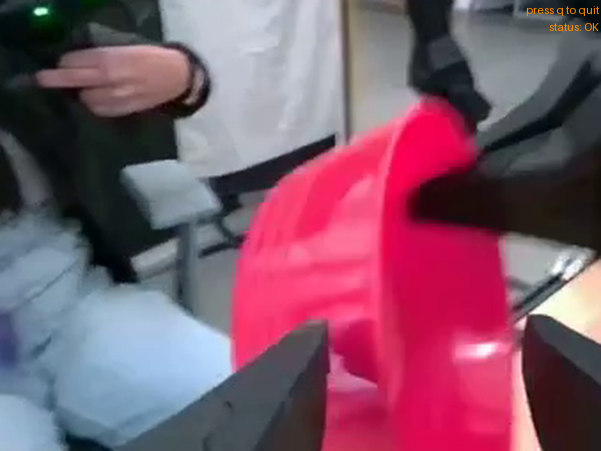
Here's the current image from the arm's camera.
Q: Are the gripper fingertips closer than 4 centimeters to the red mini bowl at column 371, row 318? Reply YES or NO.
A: YES.
